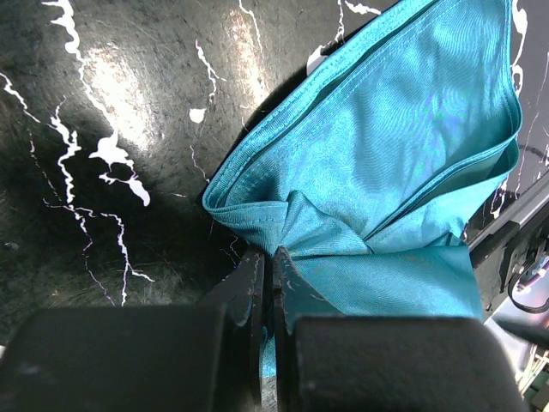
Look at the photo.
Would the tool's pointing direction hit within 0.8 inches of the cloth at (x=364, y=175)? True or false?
false
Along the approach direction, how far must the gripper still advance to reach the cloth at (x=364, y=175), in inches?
1.9
